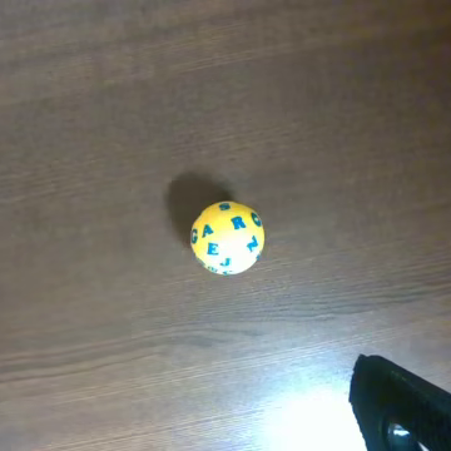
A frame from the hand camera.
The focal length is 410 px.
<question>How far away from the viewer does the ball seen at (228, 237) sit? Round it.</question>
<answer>34 cm</answer>
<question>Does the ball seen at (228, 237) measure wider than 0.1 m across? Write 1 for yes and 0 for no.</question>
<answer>0</answer>
